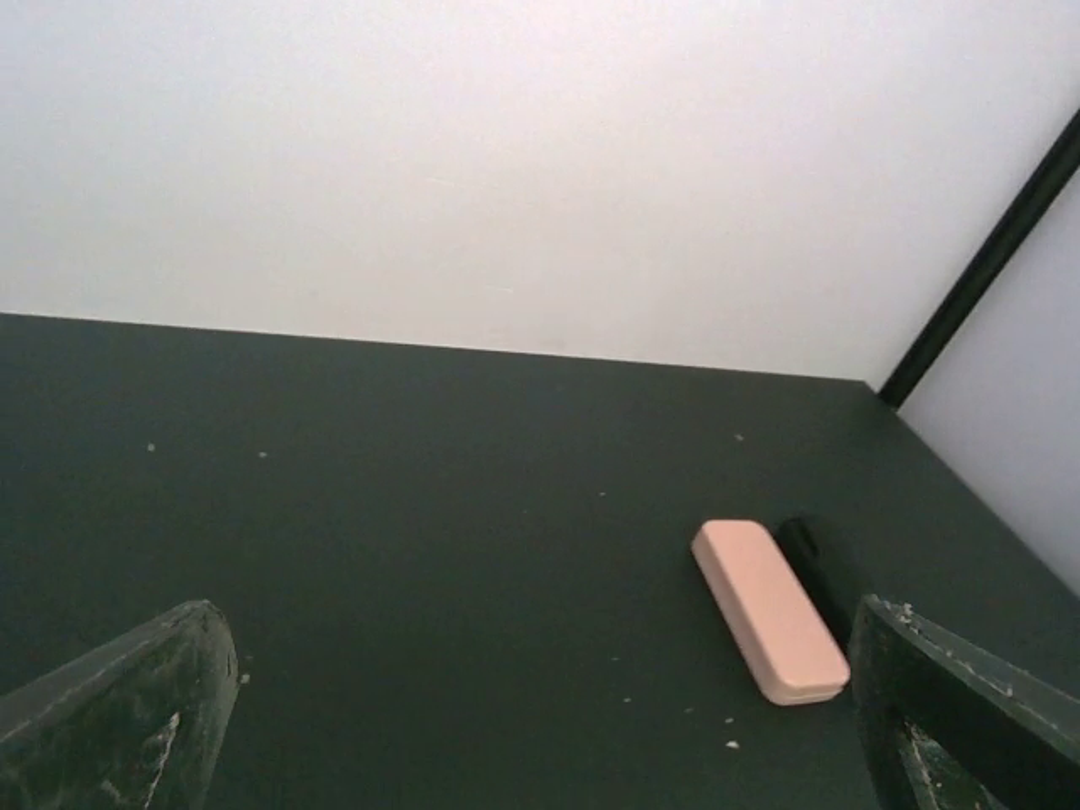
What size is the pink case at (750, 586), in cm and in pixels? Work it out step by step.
Physical size ≈ 16.5 cm
Opposite edges: (712, 522), (819, 701)
Apparent size = √((819 − 712)² + (701 − 522)²) = 209 px
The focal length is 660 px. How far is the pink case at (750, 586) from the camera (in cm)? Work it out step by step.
Distance = focal length × physical size ÷ apparent size = 660 × 16.5 ÷ 209 = 52.1 cm
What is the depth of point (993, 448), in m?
0.872
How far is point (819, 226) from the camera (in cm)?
79.3
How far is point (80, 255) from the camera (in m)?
0.614
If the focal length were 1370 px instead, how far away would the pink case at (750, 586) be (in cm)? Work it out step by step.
Distance = focal length × physical size ÷ apparent size = 1370 × 16.5 ÷ 209 = 108.2 cm
